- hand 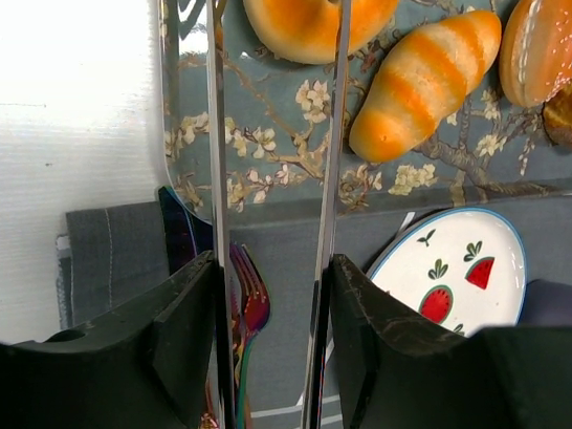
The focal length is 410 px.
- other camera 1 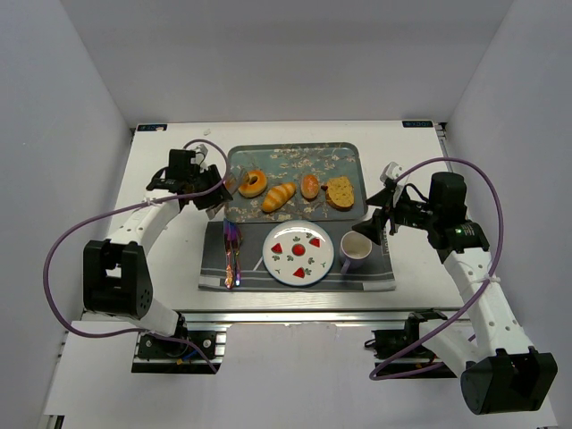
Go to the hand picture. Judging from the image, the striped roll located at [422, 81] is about 13.1 cm long.
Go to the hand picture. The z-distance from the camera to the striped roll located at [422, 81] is 24.5 cm.
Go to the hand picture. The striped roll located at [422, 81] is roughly 5.7 cm across.
